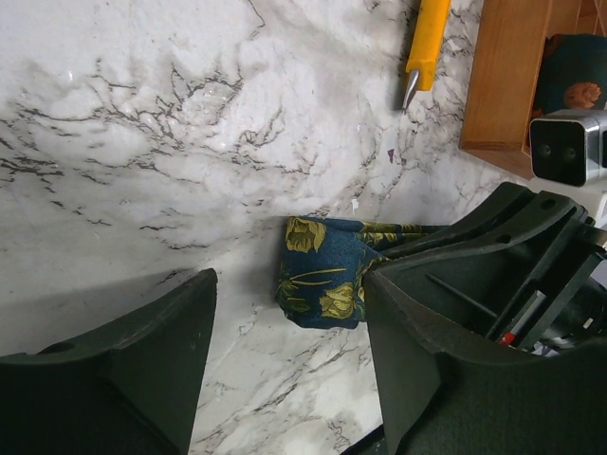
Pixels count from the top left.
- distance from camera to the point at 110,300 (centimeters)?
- 12.9cm.
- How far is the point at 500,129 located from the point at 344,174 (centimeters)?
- 15.8cm.
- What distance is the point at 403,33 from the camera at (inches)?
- 8.9in.
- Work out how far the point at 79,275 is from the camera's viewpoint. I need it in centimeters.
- 12.1cm.
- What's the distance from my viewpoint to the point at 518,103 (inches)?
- 10.9in.
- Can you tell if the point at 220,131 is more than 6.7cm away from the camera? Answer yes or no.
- Yes.
